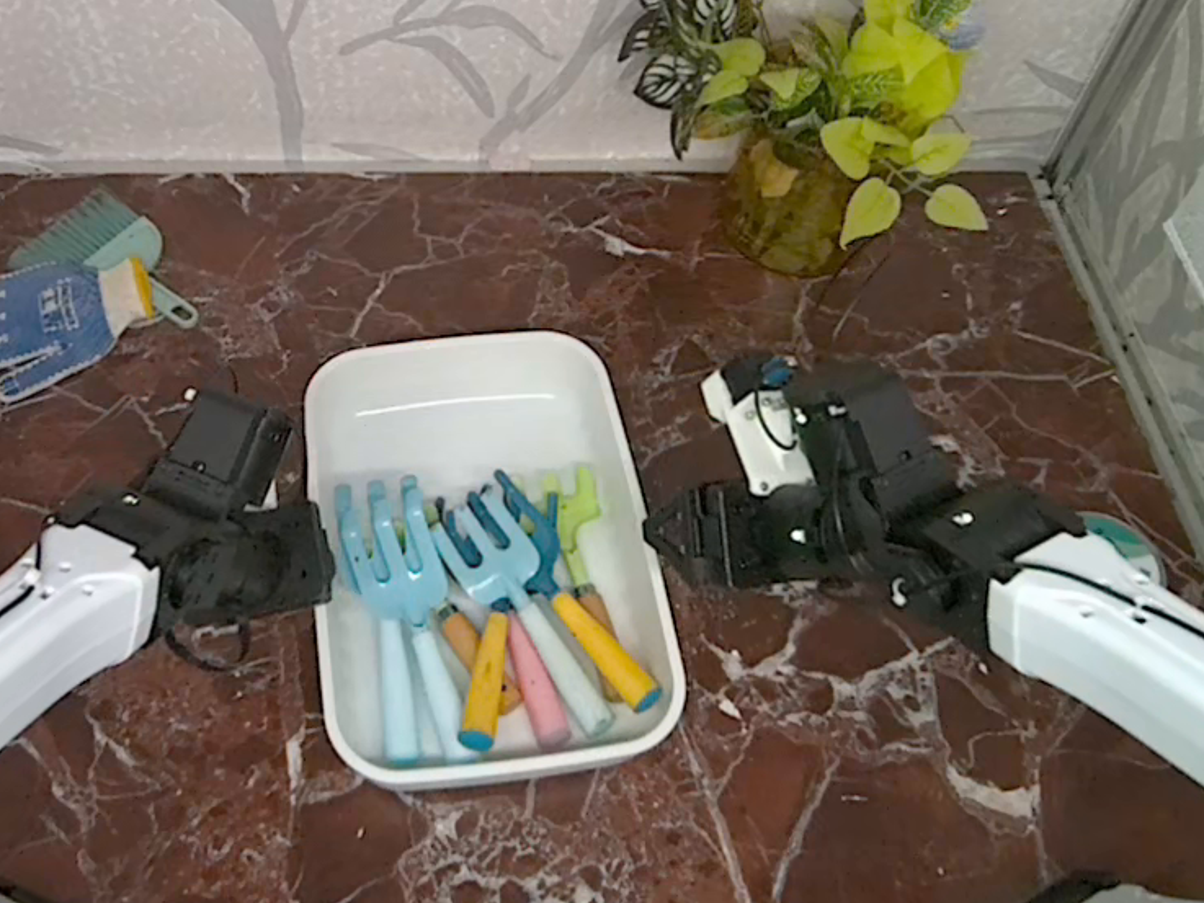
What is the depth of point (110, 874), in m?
0.813
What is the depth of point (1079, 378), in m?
1.072
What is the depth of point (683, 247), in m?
1.167
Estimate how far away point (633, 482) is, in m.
0.924
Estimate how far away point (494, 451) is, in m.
0.994
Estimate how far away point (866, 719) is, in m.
0.878
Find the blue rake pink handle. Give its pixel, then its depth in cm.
(548, 727), 85.5 cm
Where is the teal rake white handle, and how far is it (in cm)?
(582, 686), 86.7 cm
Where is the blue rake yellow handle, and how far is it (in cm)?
(494, 573), 90.9 cm
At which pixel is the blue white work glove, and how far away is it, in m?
(17, 332), 1.098 m
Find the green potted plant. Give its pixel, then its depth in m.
(833, 129), 0.947 m
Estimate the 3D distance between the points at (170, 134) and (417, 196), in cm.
26.8
